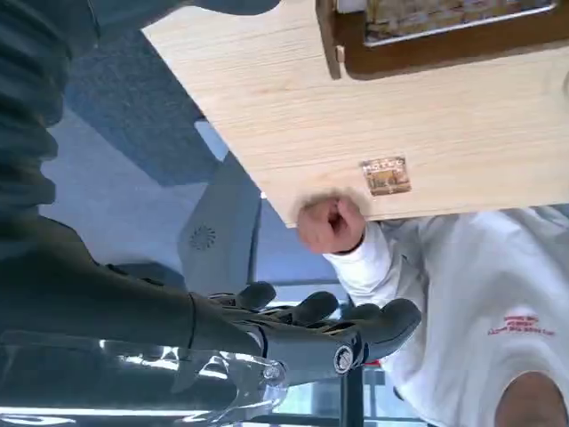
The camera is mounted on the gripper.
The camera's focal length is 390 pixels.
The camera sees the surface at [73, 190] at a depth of 2112 mm.
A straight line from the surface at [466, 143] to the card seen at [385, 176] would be 107 mm long.
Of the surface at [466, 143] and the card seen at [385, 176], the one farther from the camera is the card seen at [385, 176].
